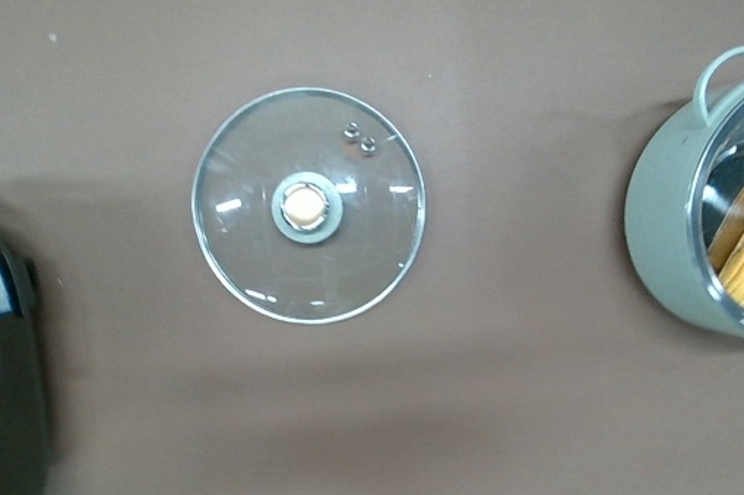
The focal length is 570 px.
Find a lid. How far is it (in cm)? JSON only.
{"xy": [309, 190], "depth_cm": 53.9}
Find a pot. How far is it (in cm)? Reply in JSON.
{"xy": [728, 133], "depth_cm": 46.1}
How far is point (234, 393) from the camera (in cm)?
61.6
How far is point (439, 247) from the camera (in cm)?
59.4
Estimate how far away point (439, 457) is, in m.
0.628
